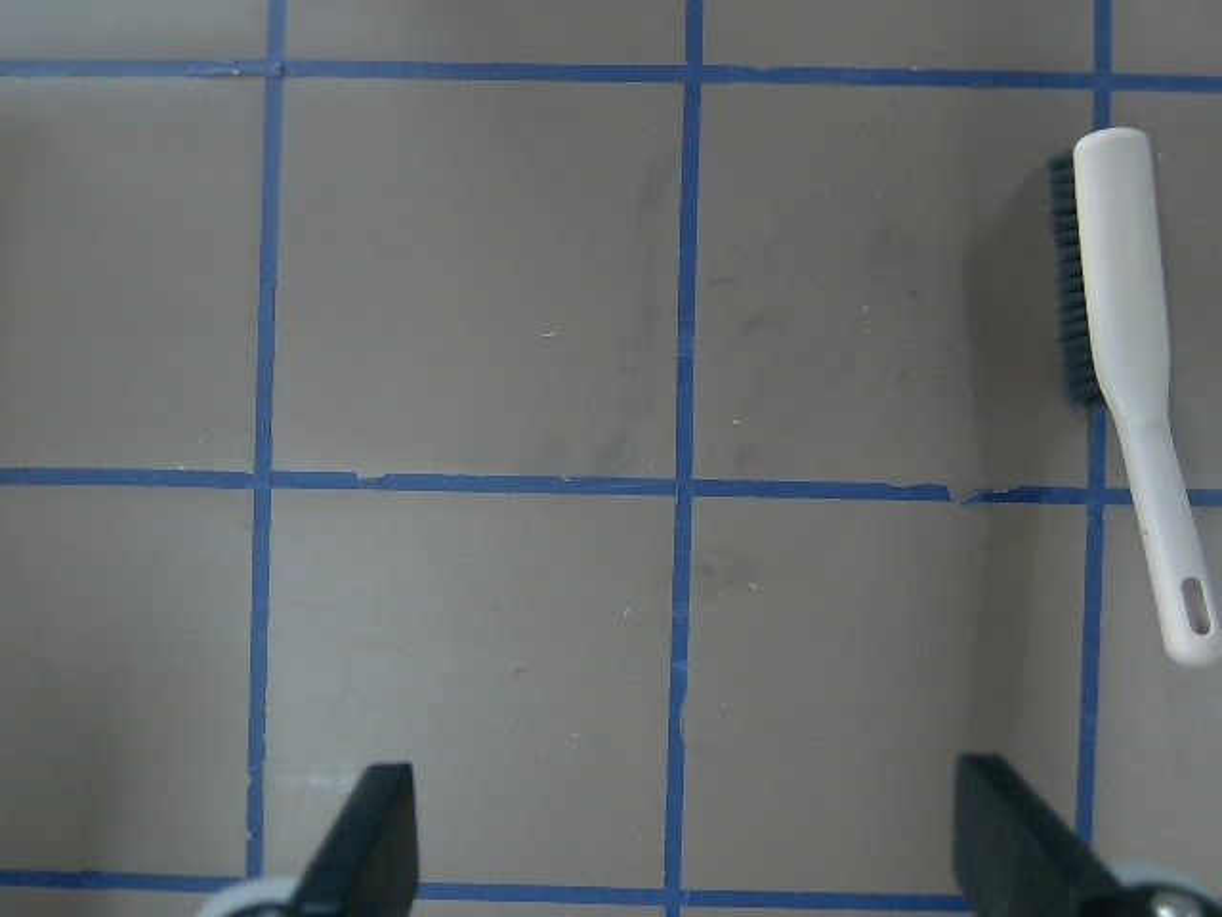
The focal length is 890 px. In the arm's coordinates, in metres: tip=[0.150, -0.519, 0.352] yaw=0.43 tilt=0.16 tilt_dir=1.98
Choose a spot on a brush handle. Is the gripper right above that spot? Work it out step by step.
Brush handle: pixel (1186, 602)
Spot straight below the gripper: (642, 595)
Offset right in the picture: about 0.262 m
Offset up in the picture: about -0.002 m
Picture right, in the arm's axes = (cos(yaw), sin(yaw)) = (cos(0.43), sin(0.43)) = (0.909, 0.417)
Picture up, in the arm's axes = (-sin(yaw), cos(yaw)) = (-0.417, 0.909)
Move = offset right * picture right + offset up * picture up = 0.262 * (0.909, 0.417) + (-0.002) * (-0.417, 0.909) = (0.239, 0.107) m
Target = tip + move = (0.150, -0.519) + (0.239, 0.107) = (0.389, -0.412) m
Distance to move = sqrt(0.239^2 + 0.107^2) = 0.262 m
Lined up (within 0.02 m)? 0.262 >= 0.02, so no
